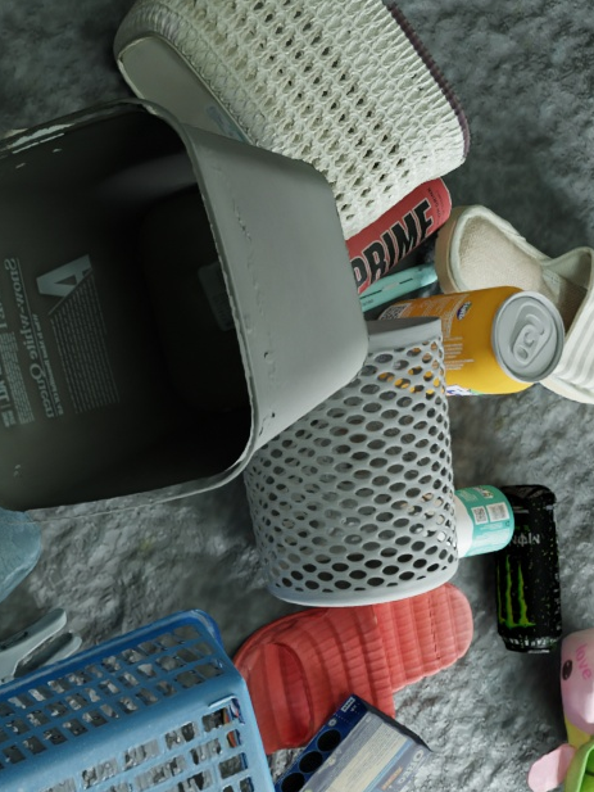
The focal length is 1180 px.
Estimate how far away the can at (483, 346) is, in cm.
90.6
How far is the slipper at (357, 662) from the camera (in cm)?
91.5
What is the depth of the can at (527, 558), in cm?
99.2
